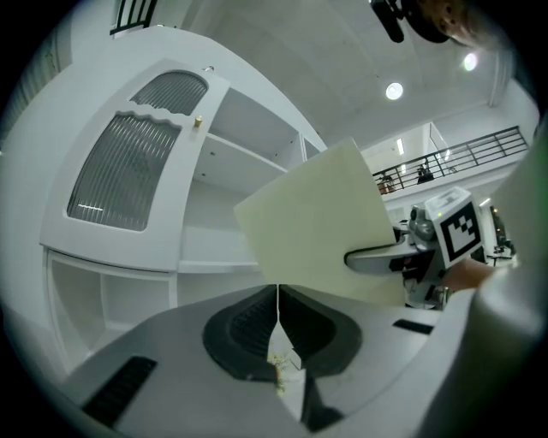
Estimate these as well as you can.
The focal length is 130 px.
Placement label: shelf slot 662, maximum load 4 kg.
**Which is farther from the spot the photo was taken from, the spot at pixel x=204, y=174 or the spot at pixel x=330, y=208?**
The spot at pixel x=204, y=174 is deeper.

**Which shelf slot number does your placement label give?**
The label gives shelf slot 662.

**Is the spot at pixel x=309, y=135 out past 290 centimetres from the camera?**
No

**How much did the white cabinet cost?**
I can't tell the cabinet's price from what I see.

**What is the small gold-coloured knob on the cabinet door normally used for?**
It is normally used for pulling the door open and pushing it closed.

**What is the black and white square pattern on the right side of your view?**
It looks like a printed fiducial marker, the kind cameras use for tracking.

**How much more distant from the viewpoint is the spot at pixel x=312, y=104 than the spot at x=325, y=232? Give it in cm.**
The spot at pixel x=312, y=104 is 295.6 centimetres farther back.

**Estimate, in the real 3D scene, the distance from the spot at x=325, y=232 to the spot at pixel x=294, y=100. Give it in cm.**
~448.1 centimetres

